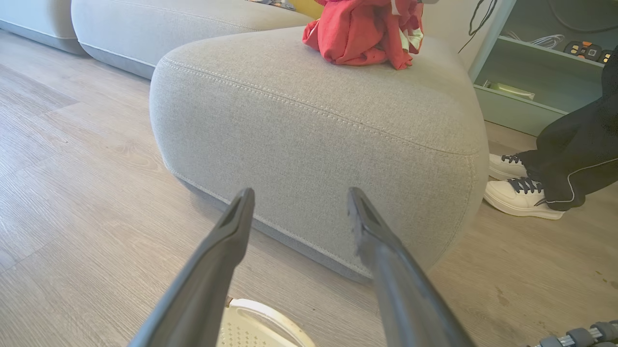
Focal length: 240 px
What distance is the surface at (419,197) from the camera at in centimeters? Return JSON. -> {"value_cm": 27.4}
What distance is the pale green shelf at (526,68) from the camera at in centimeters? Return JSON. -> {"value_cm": 121.3}
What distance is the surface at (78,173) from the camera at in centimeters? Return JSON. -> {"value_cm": 59.4}
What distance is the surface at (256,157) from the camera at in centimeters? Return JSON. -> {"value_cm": 35.1}
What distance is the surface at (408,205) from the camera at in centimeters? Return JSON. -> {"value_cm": 28.1}
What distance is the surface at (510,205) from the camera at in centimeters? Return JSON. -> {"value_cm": 70.9}
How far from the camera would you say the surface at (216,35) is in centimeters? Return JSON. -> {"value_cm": 76.9}
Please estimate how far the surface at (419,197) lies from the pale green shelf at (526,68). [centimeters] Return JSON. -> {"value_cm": 151.3}
